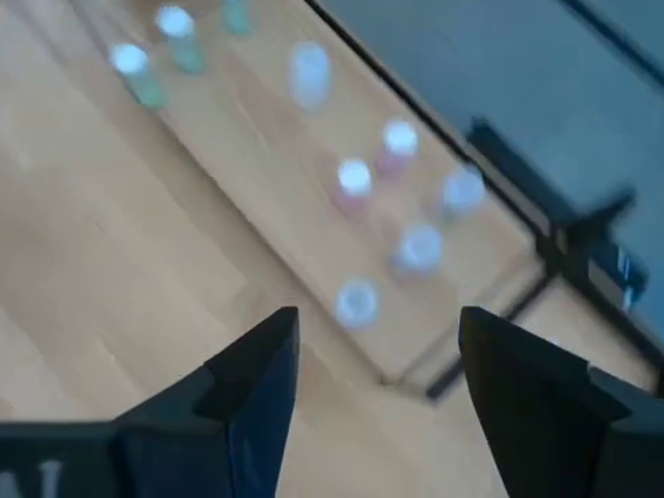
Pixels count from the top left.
What is the distance between the camera and pixel (132, 86)? Say it as you would aloud.
=> Forty-one centimetres.
Estimate the distance between the camera and pixel (638, 148). Say it as you would aloud.
=> One hundred six centimetres.
Do you think pixel (353, 451) or pixel (500, 64) is closer to the camera?
=> Pixel (353, 451).
Which lies at a shorter distance from the camera: pixel (619, 60) or pixel (168, 168)?
=> Pixel (168, 168).
